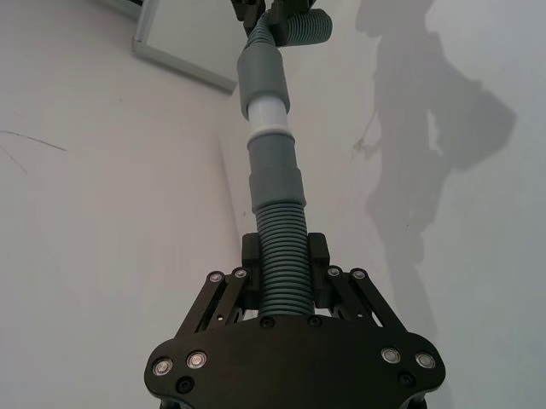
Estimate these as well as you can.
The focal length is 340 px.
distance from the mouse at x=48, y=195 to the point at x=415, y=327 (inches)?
not visible
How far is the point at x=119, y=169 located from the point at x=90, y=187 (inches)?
3.0
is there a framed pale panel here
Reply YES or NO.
YES
